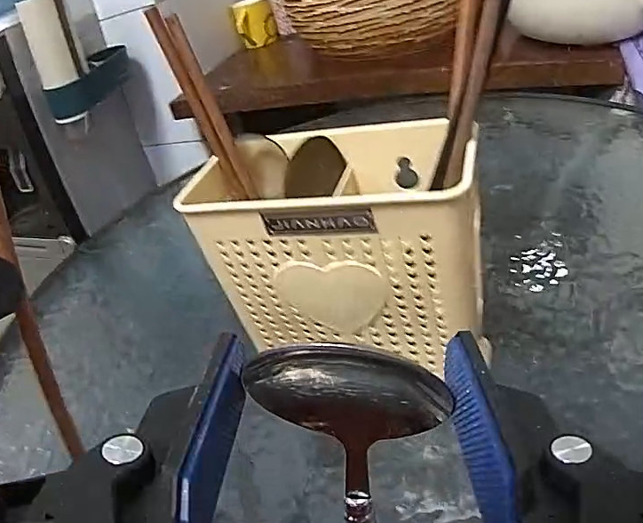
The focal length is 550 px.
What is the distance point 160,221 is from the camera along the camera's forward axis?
1.982 feet

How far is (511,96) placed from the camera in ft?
2.110

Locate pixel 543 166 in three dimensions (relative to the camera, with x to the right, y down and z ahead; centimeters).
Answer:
(21.7, -8.9, 49.7)

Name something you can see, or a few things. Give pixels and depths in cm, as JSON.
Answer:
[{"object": "metal spoon", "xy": [349, 386], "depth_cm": 11.2}]

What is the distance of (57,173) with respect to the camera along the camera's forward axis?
0.943m

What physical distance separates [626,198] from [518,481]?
0.429m

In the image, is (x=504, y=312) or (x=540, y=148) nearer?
(x=504, y=312)

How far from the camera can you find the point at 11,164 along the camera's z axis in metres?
0.952

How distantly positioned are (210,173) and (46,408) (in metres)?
0.259

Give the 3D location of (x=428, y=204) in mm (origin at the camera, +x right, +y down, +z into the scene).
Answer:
(43, -23, 219)

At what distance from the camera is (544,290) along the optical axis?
1.215ft

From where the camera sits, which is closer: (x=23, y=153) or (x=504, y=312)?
(x=504, y=312)

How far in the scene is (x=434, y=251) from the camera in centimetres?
23.4

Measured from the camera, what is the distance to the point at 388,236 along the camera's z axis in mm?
235

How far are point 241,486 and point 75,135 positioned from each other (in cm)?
82.7

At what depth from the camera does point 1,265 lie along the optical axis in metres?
0.144

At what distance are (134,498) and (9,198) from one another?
1170mm

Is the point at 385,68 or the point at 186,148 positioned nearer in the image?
the point at 385,68
